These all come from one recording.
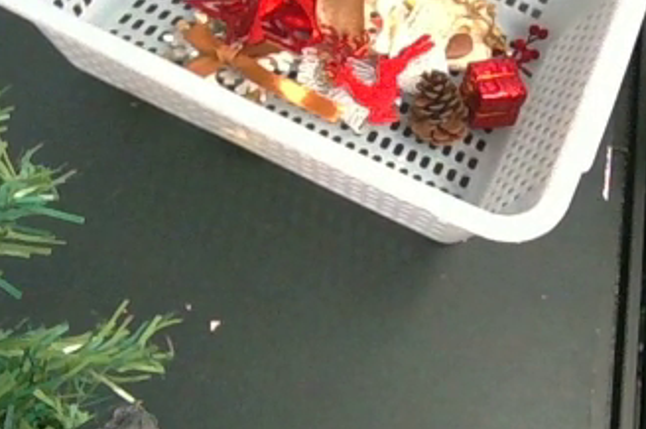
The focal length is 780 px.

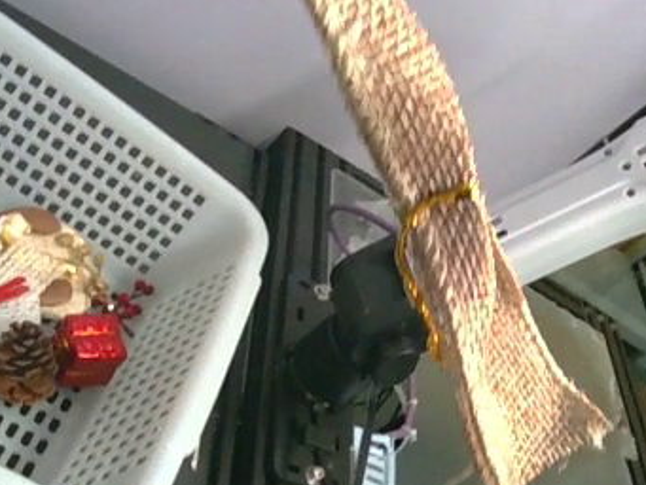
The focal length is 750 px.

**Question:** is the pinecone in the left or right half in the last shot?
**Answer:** Left

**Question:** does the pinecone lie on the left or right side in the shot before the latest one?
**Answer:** Right

